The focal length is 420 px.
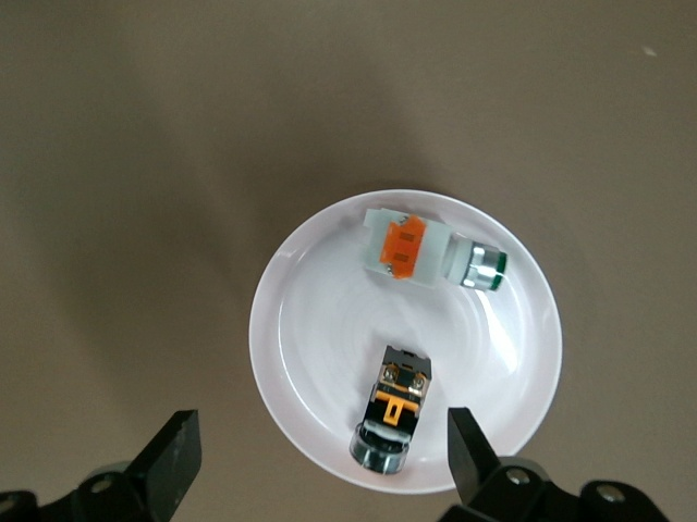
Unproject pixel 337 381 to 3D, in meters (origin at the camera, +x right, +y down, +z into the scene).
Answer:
(-0.009, 0.077, 0.275)

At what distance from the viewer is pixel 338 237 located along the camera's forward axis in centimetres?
26.1

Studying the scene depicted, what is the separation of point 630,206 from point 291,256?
7.92 inches

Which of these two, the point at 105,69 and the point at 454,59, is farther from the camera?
the point at 105,69

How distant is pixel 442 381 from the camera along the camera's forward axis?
26.5 centimetres

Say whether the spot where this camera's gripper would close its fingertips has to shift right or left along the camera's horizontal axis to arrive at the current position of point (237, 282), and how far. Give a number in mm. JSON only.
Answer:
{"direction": "left", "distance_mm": 65}

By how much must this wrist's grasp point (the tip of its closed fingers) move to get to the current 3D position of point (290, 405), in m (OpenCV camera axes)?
(-0.029, 0.033, 0.111)

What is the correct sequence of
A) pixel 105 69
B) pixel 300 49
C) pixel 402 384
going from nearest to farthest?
pixel 402 384 < pixel 300 49 < pixel 105 69

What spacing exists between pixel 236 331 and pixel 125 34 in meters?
0.21

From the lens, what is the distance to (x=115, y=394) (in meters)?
0.30

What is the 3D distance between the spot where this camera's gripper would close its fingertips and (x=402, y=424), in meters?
0.09

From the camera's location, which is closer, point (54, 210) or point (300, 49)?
point (300, 49)

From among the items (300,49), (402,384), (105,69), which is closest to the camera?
(402,384)

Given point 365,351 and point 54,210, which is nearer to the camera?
point 365,351

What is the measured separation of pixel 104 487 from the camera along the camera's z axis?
0.332ft

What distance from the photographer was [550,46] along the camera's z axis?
0.786ft

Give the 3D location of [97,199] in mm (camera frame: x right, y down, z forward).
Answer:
(-177, -44, 292)

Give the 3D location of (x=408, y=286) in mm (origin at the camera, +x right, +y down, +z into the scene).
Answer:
(36, 15, 263)

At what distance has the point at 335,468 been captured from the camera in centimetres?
26.6

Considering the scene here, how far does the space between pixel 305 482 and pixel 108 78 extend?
30.6 centimetres

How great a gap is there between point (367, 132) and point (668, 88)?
0.556ft

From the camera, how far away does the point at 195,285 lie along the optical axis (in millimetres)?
286

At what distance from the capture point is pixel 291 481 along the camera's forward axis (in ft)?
0.95

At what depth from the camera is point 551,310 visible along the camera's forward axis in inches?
9.40

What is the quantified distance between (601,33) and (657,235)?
119 mm

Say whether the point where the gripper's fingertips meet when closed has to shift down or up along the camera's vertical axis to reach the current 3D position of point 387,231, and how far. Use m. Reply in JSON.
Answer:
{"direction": "up", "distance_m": 0.078}

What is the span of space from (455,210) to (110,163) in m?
0.23
